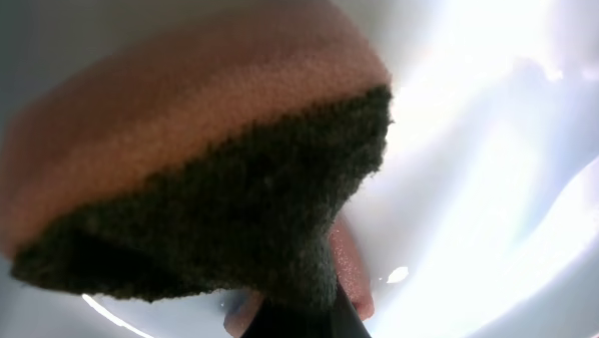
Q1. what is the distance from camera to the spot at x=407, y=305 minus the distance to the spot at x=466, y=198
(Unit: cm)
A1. 2.2

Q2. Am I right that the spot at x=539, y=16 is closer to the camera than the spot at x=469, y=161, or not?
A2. Yes

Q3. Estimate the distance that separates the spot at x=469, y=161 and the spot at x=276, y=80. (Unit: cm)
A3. 5.6

